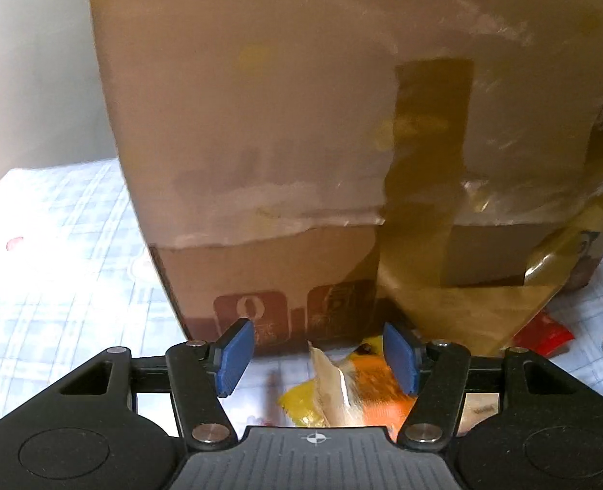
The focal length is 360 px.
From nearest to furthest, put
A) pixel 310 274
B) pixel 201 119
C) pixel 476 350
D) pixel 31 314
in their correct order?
pixel 201 119 < pixel 476 350 < pixel 310 274 < pixel 31 314

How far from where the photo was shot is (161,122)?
0.333ft

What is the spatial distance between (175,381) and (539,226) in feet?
0.538

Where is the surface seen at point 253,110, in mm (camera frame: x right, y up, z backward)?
(-15, 41, -104)

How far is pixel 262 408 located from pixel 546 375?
0.473 feet

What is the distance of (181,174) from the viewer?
115 millimetres

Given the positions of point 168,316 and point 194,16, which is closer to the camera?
point 194,16

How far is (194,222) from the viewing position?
130 mm

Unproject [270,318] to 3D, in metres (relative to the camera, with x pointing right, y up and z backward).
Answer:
(-0.015, -0.036, -0.175)

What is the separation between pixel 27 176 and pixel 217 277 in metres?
0.413

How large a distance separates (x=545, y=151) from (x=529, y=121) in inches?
0.79

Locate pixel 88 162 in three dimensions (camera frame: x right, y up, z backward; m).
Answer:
(-0.286, 0.108, -0.411)

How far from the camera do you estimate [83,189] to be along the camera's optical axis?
1.111 feet

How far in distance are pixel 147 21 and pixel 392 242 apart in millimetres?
123

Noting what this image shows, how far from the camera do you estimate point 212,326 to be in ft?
0.569

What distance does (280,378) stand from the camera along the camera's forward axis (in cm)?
19.0

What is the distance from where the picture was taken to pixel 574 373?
175 mm

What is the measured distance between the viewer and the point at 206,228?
5.21 inches

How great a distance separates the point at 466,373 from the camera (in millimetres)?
81

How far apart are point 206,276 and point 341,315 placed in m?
0.072

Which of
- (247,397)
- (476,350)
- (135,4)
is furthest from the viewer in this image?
(247,397)

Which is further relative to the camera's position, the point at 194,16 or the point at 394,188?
the point at 394,188
